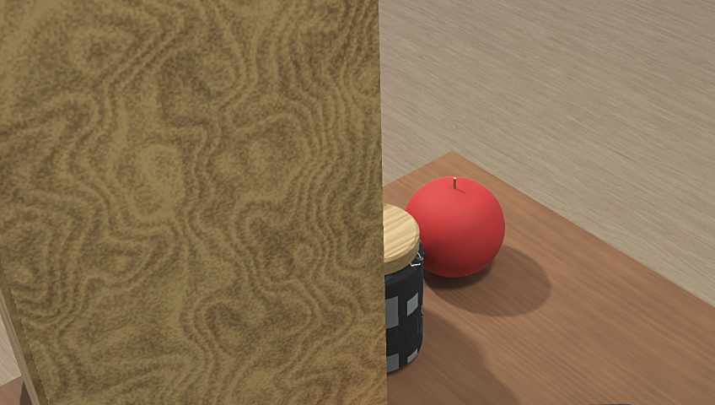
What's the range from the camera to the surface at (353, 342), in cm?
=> 51.1 centimeters
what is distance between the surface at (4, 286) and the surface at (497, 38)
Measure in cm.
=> 246.5 centimeters
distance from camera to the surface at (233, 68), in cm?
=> 38.6 centimeters
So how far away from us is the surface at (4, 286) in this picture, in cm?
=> 39.2 centimeters
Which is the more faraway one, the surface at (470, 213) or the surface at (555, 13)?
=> the surface at (555, 13)
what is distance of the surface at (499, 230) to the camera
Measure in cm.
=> 77.0 centimeters
